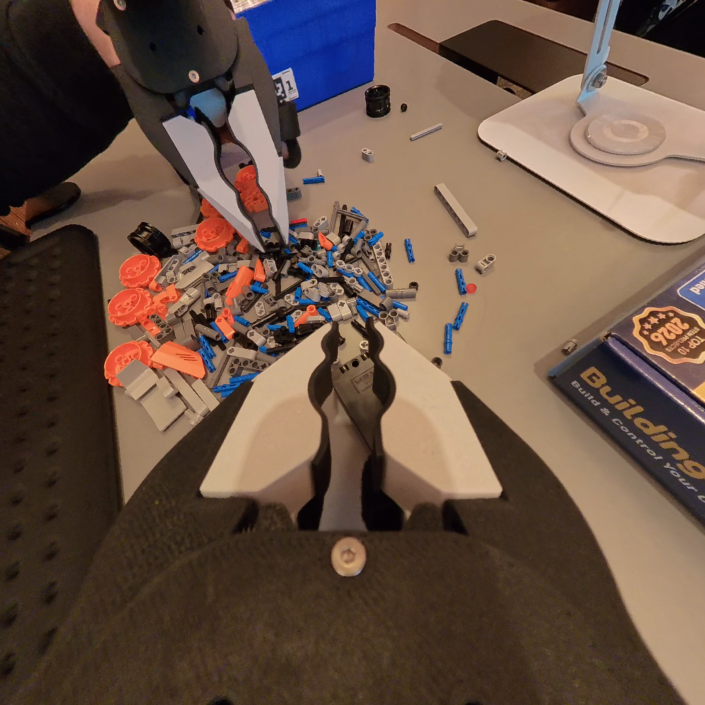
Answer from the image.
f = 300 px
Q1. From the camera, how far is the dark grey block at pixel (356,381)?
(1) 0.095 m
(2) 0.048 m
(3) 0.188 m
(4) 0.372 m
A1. (3) 0.188 m

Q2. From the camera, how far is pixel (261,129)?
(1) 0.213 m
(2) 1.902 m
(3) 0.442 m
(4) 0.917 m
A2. (1) 0.213 m

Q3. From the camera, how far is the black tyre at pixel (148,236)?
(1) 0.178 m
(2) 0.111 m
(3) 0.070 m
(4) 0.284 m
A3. (4) 0.284 m

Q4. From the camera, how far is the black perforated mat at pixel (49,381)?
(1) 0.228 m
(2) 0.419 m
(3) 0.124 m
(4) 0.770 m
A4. (1) 0.228 m

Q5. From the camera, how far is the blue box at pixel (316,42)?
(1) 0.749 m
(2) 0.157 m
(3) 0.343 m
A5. (3) 0.343 m

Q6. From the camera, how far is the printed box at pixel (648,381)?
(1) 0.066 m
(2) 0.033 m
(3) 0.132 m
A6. (3) 0.132 m

